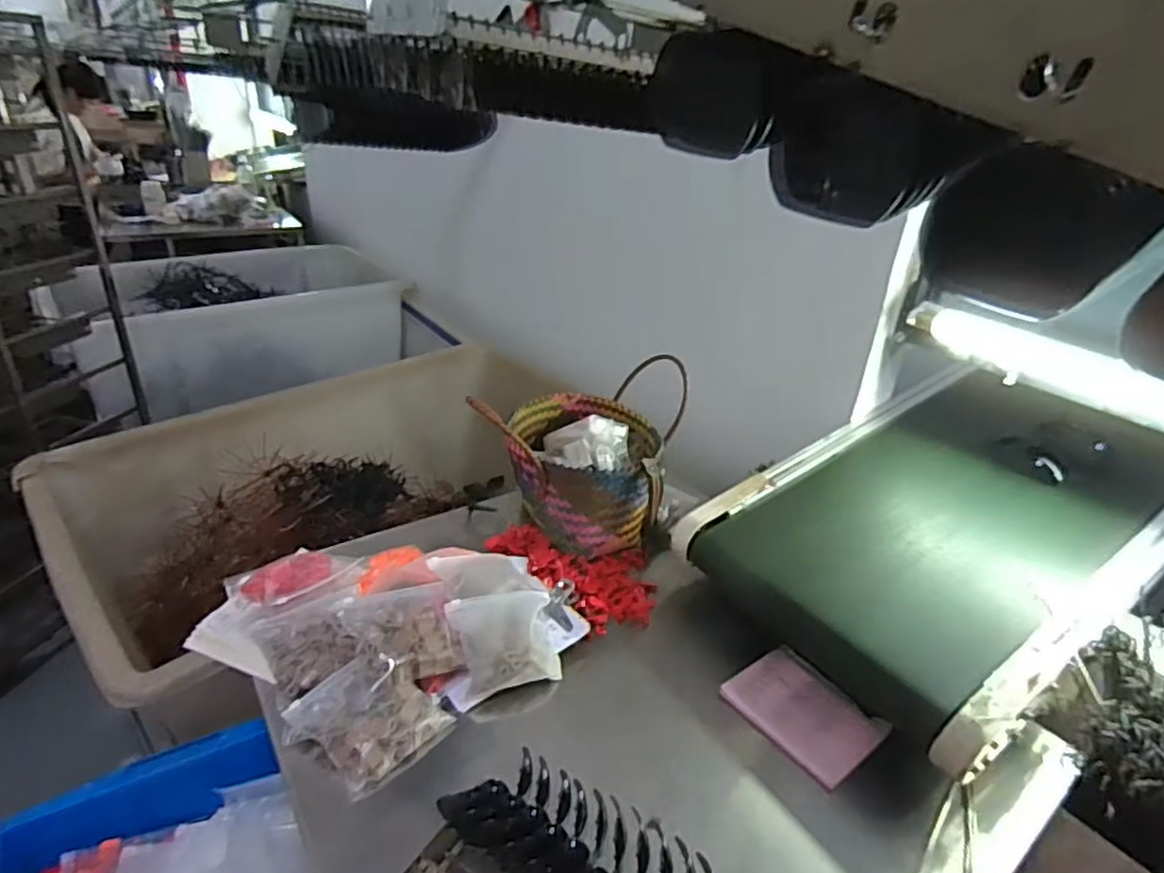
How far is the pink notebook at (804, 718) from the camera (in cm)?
86.9
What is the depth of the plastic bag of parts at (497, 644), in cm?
91.0
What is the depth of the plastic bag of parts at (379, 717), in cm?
79.7
